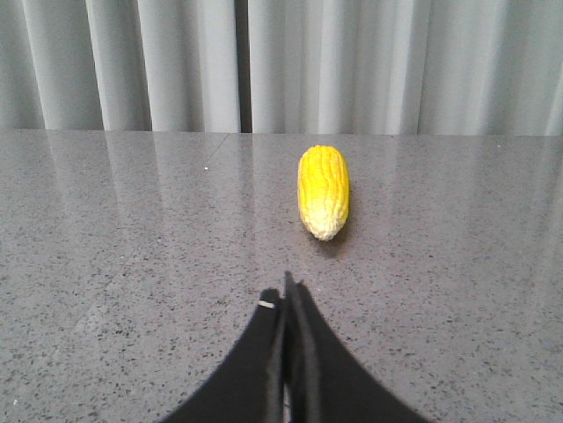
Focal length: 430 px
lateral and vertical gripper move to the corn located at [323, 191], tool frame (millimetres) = right by 33, then down by 50
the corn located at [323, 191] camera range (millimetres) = 366
